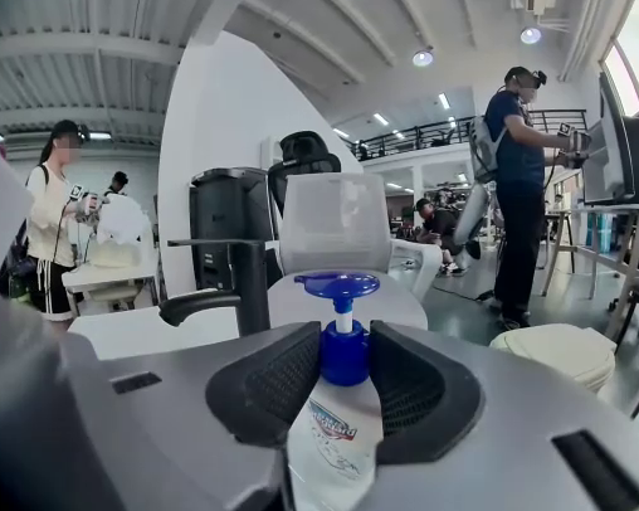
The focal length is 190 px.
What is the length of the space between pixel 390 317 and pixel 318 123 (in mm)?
3775

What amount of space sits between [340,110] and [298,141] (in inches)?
259.84

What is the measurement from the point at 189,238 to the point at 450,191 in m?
5.367

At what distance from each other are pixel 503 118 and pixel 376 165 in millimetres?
5395

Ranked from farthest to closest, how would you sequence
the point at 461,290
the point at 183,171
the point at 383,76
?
the point at 383,76
the point at 461,290
the point at 183,171

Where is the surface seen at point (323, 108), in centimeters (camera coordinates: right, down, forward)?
(2.6, -526.5, 571.2)

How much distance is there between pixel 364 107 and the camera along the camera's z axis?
5210mm

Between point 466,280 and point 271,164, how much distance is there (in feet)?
9.253

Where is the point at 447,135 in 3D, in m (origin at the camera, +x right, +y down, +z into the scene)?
(3.642, -3.427, 4.081)

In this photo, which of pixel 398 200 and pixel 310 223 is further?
pixel 398 200

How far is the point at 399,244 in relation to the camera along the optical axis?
699 millimetres

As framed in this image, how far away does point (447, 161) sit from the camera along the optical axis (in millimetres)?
4038

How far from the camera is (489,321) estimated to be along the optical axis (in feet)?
2.954

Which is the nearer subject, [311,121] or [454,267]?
[454,267]

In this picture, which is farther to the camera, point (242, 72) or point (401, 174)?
point (401, 174)

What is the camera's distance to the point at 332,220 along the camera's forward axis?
0.825 meters

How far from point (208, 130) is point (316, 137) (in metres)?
1.863

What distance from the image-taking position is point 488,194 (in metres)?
0.840

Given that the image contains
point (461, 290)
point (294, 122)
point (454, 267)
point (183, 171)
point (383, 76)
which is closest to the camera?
point (183, 171)

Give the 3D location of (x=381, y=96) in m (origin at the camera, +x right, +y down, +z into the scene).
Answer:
(1.921, -5.182, 4.725)

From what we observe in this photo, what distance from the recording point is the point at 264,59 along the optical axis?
2.141 metres

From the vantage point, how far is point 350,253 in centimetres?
81.4

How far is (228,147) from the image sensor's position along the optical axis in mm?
2131
